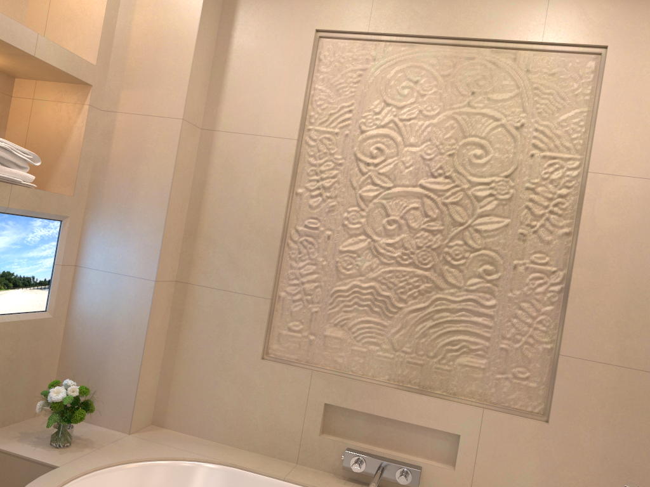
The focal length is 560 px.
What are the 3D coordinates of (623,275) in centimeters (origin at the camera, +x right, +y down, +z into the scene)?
(101, 11, 190)

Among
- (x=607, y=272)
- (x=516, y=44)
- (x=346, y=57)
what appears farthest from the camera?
(x=346, y=57)

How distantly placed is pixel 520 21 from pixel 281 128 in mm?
967

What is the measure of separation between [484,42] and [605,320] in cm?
108

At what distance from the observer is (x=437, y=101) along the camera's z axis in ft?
6.96

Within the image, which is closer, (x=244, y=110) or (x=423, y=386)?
(x=423, y=386)

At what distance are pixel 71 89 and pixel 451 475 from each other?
6.78 feet

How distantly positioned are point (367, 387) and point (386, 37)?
4.38ft

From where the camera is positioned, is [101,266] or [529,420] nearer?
[529,420]

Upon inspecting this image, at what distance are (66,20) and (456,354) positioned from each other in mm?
2013

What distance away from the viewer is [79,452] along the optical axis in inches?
76.3

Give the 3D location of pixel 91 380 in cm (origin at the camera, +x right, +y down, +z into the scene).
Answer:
(-93, 54, 223)

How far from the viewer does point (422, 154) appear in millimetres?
2122

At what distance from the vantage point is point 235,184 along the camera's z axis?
2283 millimetres

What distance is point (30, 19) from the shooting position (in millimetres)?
2311

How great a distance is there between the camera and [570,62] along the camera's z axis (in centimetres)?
201

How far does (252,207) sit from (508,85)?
3.52 feet

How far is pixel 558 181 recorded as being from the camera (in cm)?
200

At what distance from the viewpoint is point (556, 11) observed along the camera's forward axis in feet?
6.58

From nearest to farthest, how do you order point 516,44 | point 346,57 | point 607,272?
point 607,272 → point 516,44 → point 346,57

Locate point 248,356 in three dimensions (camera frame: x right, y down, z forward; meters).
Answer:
(-0.30, 0.45, 2.23)

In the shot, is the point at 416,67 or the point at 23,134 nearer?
the point at 416,67

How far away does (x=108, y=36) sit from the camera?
2258 mm
